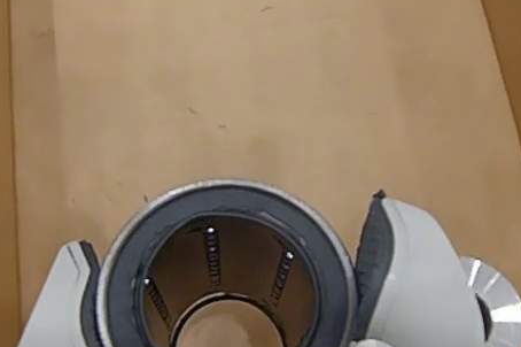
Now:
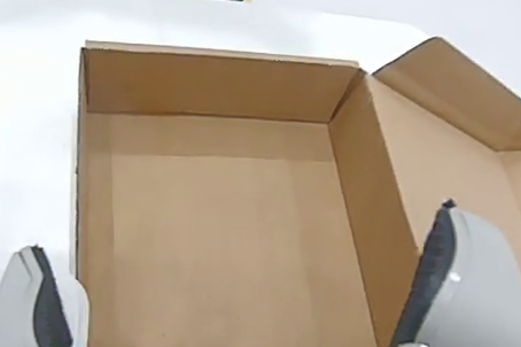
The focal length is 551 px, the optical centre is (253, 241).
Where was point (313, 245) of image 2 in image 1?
[406, 18]
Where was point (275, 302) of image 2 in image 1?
[342, 123]
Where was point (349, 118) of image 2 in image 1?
out of view
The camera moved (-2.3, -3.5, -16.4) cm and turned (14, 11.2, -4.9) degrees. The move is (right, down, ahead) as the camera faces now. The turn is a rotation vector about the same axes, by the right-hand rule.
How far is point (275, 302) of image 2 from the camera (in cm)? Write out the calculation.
Match in image 1: (342, 123)
Lens distortion: small
With the camera's turn undone = (342, 123) rotated by (-14, -11.2, 4.9) degrees = (236, 263)
Parallax in x = 236 - 275 = -39 px
Pixels from centre = 236 - 253 = -17 px
Depth = (focal length * move right - pixels from centre * move ahead) / parallax = (551 * (-2.3) - (-17) * (-16.4)) / (-39) = (-1267.3 - 278.8) / (-39) = -1546.1 / (-39) = 39.6 cm
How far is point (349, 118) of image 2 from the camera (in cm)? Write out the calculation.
Match in image 1: out of view, so can't triangulate
Estimated depth ~ 44.8 cm
